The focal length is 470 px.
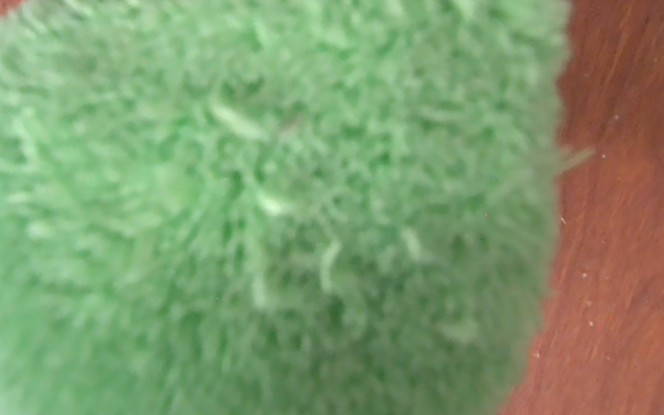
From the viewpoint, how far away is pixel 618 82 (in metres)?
0.158

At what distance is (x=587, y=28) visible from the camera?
154mm

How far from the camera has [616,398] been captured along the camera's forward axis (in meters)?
0.190

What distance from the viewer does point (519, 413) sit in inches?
7.79

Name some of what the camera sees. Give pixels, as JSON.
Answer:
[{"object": "green fluffy rag", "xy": [241, 170]}]

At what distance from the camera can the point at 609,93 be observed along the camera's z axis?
0.159m

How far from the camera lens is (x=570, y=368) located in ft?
0.621

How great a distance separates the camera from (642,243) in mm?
172

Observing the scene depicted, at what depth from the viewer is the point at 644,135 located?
0.161m
